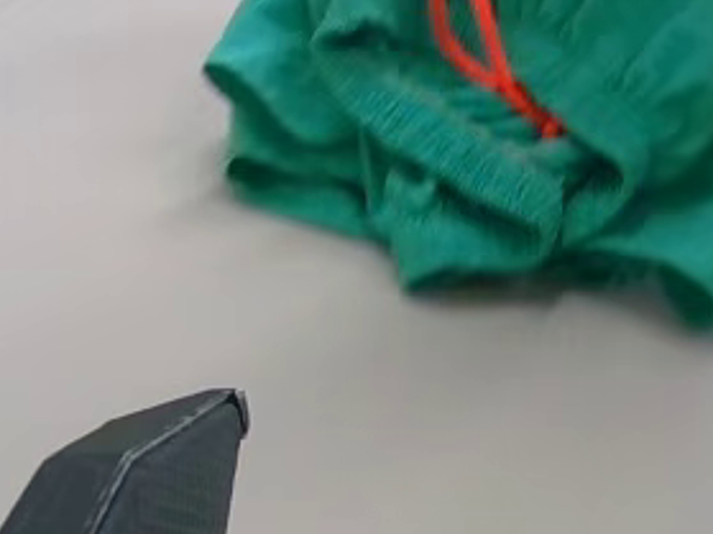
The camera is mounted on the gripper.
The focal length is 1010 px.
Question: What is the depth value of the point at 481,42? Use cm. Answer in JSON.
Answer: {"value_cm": 38.1}

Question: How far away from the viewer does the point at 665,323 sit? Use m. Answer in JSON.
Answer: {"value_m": 0.345}

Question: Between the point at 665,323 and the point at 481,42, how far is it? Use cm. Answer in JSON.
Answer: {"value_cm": 12.6}

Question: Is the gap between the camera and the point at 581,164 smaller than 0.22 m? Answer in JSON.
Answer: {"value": false}

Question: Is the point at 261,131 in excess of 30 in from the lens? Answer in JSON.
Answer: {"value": false}

